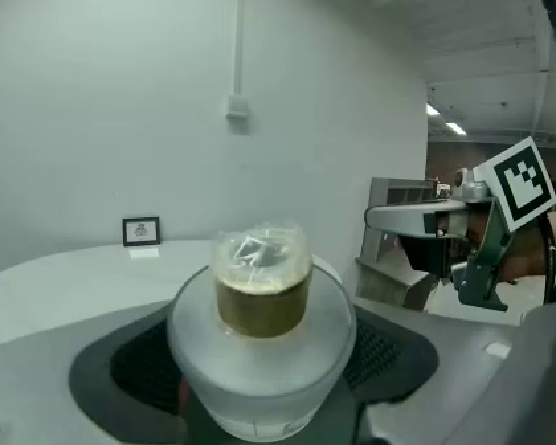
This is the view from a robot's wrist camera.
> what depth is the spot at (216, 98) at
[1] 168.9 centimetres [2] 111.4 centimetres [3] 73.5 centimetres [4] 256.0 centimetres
[3]
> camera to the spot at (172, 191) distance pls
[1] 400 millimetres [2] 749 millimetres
[2]
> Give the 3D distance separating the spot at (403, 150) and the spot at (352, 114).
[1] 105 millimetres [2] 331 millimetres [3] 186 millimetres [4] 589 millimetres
[4]
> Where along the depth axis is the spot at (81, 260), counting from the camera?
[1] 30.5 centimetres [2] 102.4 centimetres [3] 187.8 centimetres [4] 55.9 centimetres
[4]
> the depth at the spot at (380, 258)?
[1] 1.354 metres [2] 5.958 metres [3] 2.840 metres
[1]
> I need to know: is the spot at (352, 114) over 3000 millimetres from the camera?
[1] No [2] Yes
[1]
